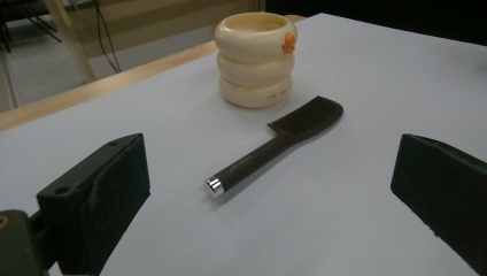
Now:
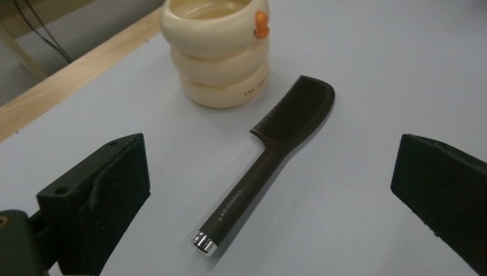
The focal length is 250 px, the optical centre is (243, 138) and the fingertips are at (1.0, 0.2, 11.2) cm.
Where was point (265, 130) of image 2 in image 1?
[279, 124]
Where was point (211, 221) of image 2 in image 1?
[224, 171]
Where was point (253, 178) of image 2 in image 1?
[262, 151]
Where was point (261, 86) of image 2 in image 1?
[282, 95]
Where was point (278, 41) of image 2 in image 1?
[302, 71]
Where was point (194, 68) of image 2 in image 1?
[233, 68]
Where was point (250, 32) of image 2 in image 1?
[280, 46]
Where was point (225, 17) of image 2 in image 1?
[264, 32]
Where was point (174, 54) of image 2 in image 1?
[219, 60]
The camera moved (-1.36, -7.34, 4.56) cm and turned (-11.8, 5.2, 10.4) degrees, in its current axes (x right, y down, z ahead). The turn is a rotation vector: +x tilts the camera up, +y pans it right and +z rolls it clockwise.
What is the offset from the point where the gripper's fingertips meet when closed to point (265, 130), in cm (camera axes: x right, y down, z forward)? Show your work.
Match in image 1: (279, 124)
Lens distortion: small
Corrected for the turn = (279, 124) rotated by (11.8, -5.2, -10.4) degrees = (249, 67)
Shift in y = 67 - 130 = -63 px
Pixels from centre = 67 - 138 = -71 px
Depth = (focal length * move down - pixels from centre * move ahead) / shift = (250 * (-7.34) - (-71) * 4.56) / (-63) = (-1835 - (-323.76)) / (-63) = -1511.24 / (-63) = 24.0 cm
Right of the camera = (x - centre x) * depth / focal length = (265 - 243) * 24.0 / 250 = 2.1 cm
Down from the camera = (y - centre y) * depth / focal length = (130 - 138) * 24.0 / 250 = -0.8 cm
Offset = (right, down, depth) - fingertips = (2.1, -0.8, 24.0) - (1.0, 0.2, 11.2) = (1.1, -1.0, 12.8) cm
Is that point where the fingertips would close? no
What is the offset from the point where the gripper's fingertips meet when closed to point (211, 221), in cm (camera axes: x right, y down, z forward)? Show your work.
Match in image 1: (224, 171)
Lens distortion: small
Corrected for the turn = (224, 171) rotated by (11.8, -5.2, -10.4) degrees = (203, 125)
Shift in y = 125 - 221 = -96 px
Pixels from centre = 125 - 138 = -13 px
Depth = (focal length * move down - pixels from centre * move ahead) / shift = (250 * (-7.34) - (-13) * 4.56) / (-96) = (-1835 - (-59.28)) / (-96) = -1775.72 / (-96) = 18.5 cm
Right of the camera = (x - centre x) * depth / focal length = (211 - 243) * 18.5 / 250 = -2.4 cm
Down from the camera = (y - centre y) * depth / focal length = (221 - 138) * 18.5 / 250 = 6.1 cm
Offset = (right, down, depth) - fingertips = (-2.4, 6.1, 18.5) - (1.0, 0.2, 11.2) = (-3.4, 5.9, 7.3) cm
Is that point where the fingertips would close? no
